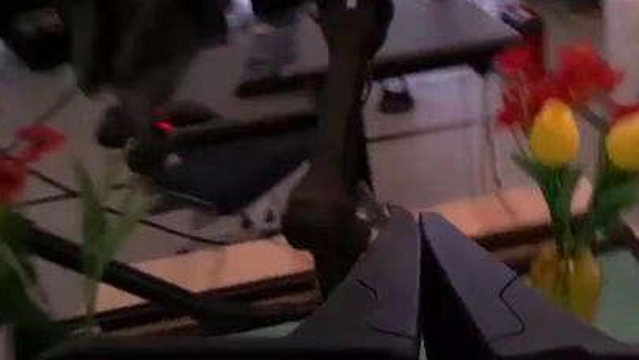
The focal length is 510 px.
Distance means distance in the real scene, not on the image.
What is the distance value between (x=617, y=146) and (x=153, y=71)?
31.0 cm

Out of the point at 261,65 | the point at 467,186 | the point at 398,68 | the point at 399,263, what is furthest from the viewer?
the point at 467,186

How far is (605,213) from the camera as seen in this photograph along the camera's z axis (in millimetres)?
452

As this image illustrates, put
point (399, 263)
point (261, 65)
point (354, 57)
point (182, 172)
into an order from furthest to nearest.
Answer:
point (182, 172) → point (261, 65) → point (354, 57) → point (399, 263)

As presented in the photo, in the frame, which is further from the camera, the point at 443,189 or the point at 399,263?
the point at 443,189

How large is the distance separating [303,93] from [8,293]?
0.748 m

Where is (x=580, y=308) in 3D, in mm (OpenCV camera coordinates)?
(269, 133, 511)

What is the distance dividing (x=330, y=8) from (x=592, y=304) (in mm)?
438

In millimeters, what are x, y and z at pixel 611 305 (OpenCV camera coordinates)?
(330, 142, 555)

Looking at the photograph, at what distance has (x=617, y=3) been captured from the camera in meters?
2.437

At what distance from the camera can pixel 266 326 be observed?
24.81 inches

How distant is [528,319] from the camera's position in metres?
0.062

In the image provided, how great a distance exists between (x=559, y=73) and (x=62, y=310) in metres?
0.537

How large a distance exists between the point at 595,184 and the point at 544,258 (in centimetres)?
14.2

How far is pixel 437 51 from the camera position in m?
0.994

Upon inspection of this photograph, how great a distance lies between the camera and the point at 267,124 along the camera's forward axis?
3.469 feet

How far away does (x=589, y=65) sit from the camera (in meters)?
0.427

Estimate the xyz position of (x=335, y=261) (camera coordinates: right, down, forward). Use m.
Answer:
(0.020, 0.094, 0.603)

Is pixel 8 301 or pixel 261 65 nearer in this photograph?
pixel 8 301

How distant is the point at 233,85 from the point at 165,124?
0.643 ft

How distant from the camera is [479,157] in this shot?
249.4 centimetres

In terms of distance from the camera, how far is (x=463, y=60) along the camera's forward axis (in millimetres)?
999

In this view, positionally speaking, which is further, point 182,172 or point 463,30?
point 182,172
